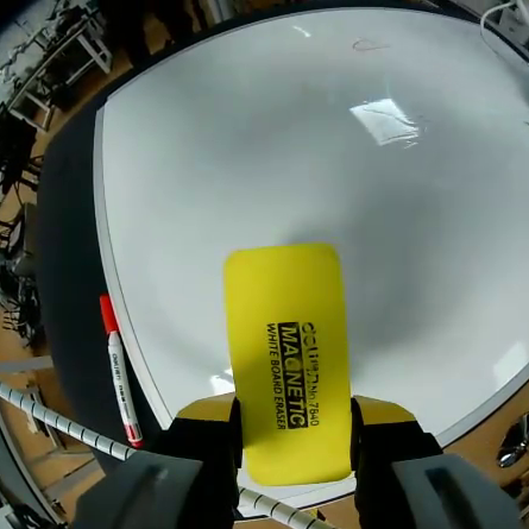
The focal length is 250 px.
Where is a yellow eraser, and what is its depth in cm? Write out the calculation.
Location: (283, 290)
Endpoints: (232, 368), (347, 361)
Apparent span = sqrt((347 - 232)^2 + (368 - 361)^2) = 115 px
True span: about 4.6 cm
Depth = focal length * true span / apparent span = 250 * 4.6 / 115 = 10.0 cm
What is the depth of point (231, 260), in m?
0.100
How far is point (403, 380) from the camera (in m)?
0.171
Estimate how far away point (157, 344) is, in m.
0.185
